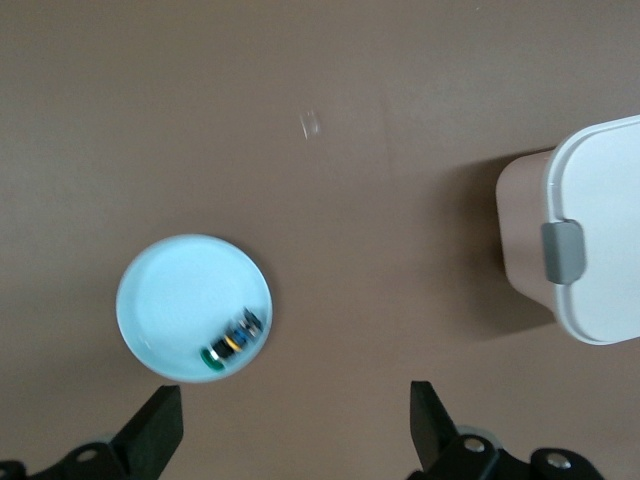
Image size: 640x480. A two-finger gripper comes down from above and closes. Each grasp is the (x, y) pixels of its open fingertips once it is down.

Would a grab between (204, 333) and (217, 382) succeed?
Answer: Yes

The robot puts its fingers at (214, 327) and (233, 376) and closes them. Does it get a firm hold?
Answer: Yes

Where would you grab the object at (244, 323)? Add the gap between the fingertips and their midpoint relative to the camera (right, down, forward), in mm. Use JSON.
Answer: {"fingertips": [[222, 321], [269, 345]], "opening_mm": 69, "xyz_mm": [-100, 116, 501]}

